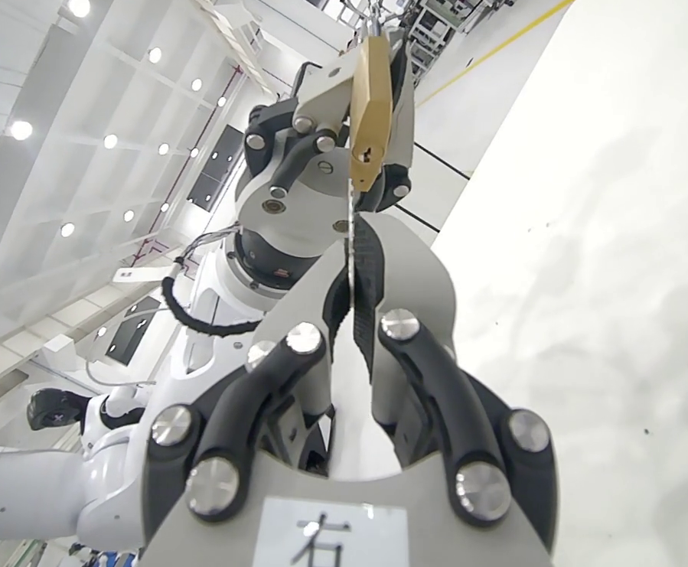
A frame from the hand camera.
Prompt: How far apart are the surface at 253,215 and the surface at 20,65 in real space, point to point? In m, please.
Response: 4.583m

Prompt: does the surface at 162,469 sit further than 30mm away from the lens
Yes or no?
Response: yes

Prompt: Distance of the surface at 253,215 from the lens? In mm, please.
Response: 192mm

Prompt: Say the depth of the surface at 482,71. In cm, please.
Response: 332.2cm

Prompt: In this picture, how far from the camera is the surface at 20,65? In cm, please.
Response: 299.5cm

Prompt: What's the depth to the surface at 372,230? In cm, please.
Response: 11.1cm

